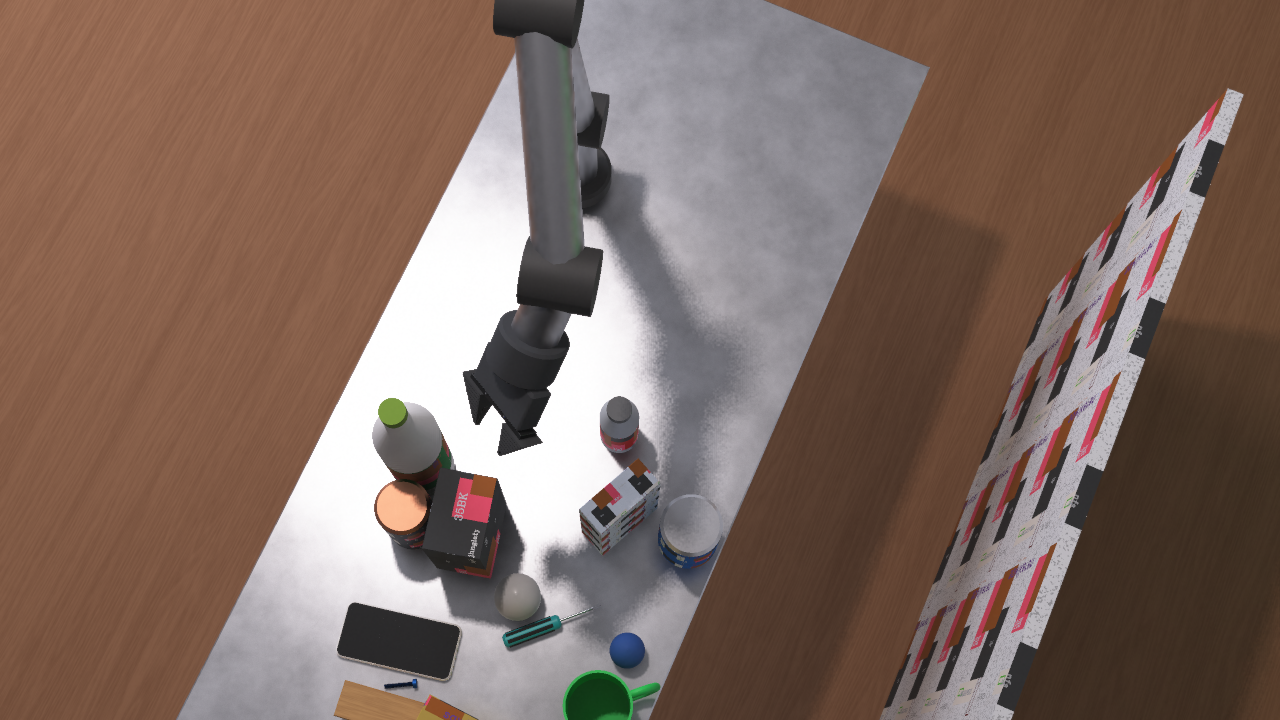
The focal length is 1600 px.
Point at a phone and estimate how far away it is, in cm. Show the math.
Position in the image: (399, 641)
Edges: (341, 627), (456, 654)
Span in pixels = sqrt((456 - 341)^2 + (654 - 627)^2) = 118 px
Actual span: about 14.3 cm
Depth = focal length * actual span / span in pixels = 1600 * 14.3 / 118 = 193.9 cm
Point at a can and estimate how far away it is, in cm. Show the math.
Position in the image: (689, 531)
Edges: (677, 566), (701, 496)
Span in pixels = sqrt((701 - 677)^2 + (566 - 496)^2) = 74 px
Actual span: about 9.2 cm
Depth = focal length * actual span / span in pixels = 1600 * 9.2 / 74 = 198.9 cm
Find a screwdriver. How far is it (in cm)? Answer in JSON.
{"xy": [536, 629], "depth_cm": 193.2}
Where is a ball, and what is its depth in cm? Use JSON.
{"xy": [517, 597], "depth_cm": 190.3}
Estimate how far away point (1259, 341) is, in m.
2.73
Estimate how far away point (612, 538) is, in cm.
191.0
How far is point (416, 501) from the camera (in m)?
1.86
